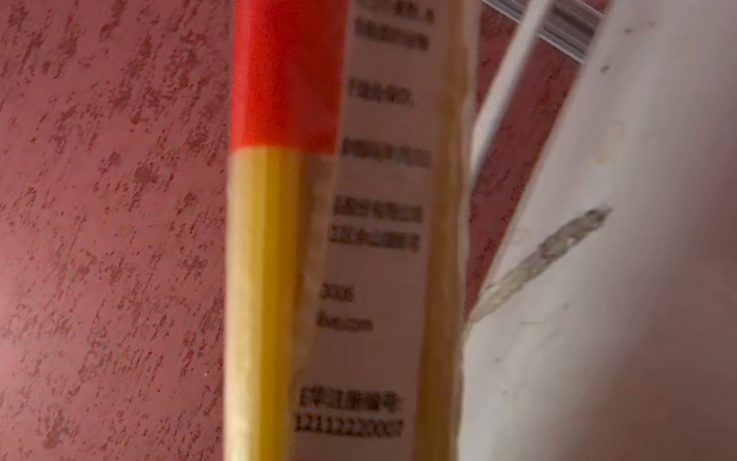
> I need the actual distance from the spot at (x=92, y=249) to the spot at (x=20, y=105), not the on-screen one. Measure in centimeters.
15.4 cm
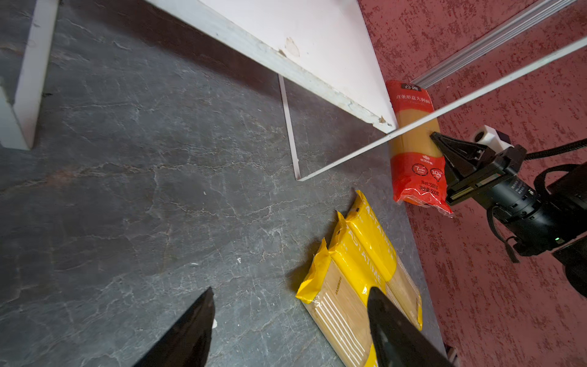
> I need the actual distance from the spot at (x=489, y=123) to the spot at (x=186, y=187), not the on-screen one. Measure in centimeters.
75.5 cm
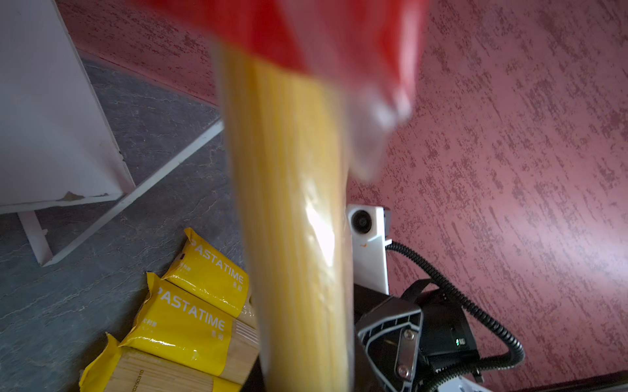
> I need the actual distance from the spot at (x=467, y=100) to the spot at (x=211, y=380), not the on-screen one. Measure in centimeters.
72.9 cm
